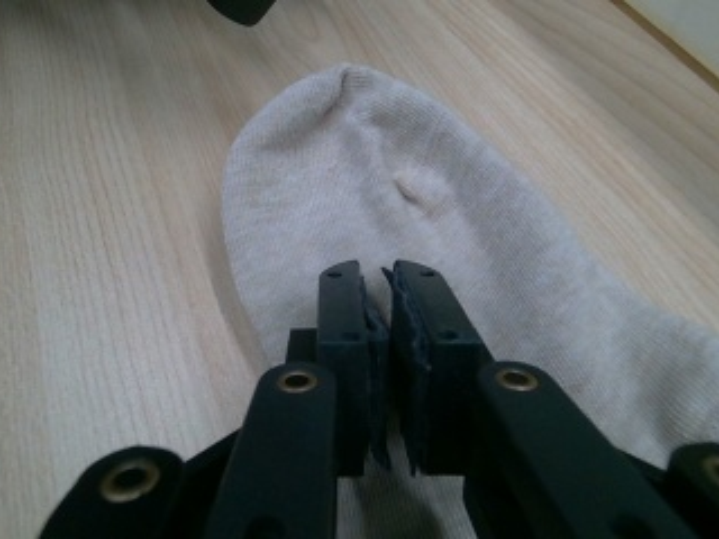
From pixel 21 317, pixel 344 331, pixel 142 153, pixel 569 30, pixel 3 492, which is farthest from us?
pixel 569 30

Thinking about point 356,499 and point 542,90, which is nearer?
point 356,499

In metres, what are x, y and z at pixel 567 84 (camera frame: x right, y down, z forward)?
(0.069, -0.062, 0.165)

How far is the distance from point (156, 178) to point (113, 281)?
0.115 feet

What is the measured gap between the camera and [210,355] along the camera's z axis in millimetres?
111

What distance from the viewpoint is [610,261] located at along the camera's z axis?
0.129 meters

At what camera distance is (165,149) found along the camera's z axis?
0.477ft

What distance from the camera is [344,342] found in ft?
0.230

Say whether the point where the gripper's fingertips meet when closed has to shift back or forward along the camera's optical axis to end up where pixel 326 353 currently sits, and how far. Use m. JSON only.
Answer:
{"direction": "back", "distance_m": 0.043}

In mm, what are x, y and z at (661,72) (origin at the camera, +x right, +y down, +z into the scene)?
(102, -67, 170)

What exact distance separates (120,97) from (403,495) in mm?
149

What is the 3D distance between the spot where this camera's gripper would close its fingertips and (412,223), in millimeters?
20

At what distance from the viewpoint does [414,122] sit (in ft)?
0.448

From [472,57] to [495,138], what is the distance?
40 millimetres

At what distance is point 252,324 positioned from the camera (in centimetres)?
10.5

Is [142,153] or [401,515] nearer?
[401,515]

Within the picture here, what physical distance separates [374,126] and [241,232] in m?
0.054

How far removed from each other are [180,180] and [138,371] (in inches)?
2.27

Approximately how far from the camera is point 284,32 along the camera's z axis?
17.8 centimetres

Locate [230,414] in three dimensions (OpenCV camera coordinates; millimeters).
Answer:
(-28, 31, 104)

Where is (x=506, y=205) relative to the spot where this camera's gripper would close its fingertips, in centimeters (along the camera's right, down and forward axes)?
(3.1, -2.1, 0.3)

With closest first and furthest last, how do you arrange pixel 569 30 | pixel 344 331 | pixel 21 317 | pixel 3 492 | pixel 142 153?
pixel 344 331 → pixel 3 492 → pixel 21 317 → pixel 142 153 → pixel 569 30

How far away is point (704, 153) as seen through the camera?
0.493ft

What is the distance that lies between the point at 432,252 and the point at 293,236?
3.1 centimetres

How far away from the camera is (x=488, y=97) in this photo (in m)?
0.161

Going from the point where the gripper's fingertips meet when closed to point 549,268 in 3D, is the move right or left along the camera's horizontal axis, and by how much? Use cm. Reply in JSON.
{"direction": "right", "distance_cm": 3.6}
